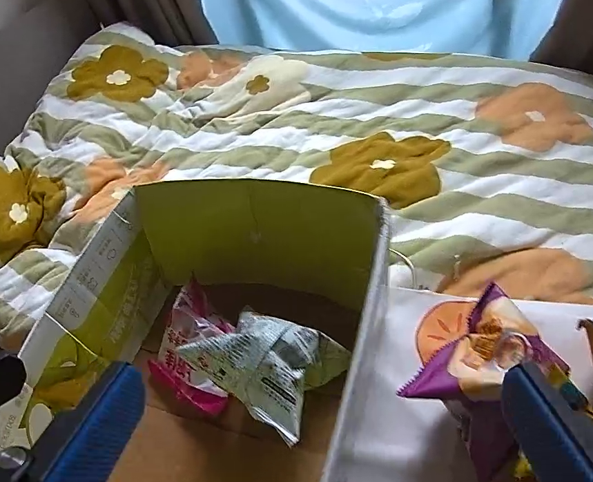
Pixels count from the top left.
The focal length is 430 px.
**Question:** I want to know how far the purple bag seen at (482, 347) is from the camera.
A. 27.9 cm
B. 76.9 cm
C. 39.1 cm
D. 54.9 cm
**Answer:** A.

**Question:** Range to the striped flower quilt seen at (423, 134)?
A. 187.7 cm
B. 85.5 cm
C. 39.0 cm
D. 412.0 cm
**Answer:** B.

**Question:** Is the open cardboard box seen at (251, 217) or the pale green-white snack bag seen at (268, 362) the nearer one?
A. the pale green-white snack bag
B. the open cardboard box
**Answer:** A.

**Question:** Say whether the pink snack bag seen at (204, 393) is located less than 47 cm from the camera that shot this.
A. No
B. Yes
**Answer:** B.

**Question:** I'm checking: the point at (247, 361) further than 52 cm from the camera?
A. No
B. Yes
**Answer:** A.

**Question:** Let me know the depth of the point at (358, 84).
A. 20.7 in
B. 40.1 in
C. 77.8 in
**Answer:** B.

